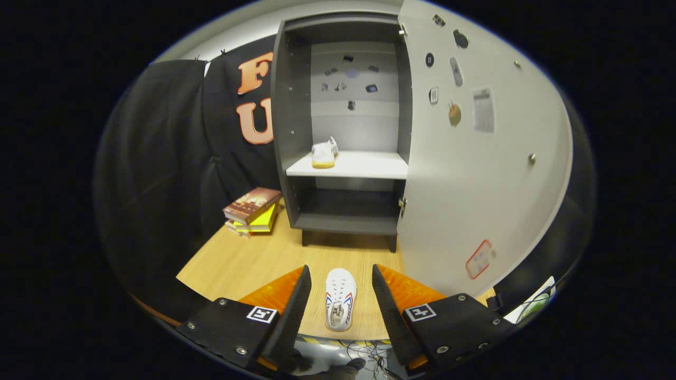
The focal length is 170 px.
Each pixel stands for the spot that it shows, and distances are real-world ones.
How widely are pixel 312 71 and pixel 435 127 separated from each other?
0.57 meters

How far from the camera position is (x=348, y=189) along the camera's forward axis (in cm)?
72.0

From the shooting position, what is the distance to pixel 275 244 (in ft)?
1.85

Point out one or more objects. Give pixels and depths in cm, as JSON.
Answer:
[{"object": "cabinet", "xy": [289, 121], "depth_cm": 42.1}, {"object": "wooden table", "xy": [248, 261], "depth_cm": 47.6}, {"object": "pale shelf", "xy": [364, 166], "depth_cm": 45.5}]

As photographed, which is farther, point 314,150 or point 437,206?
point 314,150

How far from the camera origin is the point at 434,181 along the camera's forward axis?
0.26m

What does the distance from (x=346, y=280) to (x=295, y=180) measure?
351mm

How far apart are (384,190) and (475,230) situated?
1.846 ft

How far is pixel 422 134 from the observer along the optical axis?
292 millimetres

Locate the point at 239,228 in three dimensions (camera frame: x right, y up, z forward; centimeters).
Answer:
(-39.1, -13.6, 56.2)

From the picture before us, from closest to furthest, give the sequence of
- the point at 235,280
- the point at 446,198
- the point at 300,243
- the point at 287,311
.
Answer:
the point at 287,311, the point at 446,198, the point at 235,280, the point at 300,243

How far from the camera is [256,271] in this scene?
17.37 inches

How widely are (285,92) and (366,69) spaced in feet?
1.14

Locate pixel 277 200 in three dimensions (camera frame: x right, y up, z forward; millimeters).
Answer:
(-286, -19, 719)

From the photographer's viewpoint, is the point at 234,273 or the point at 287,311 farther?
the point at 234,273

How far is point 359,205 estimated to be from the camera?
600mm

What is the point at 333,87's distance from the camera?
52.6 centimetres

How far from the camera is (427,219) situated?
0.28 meters
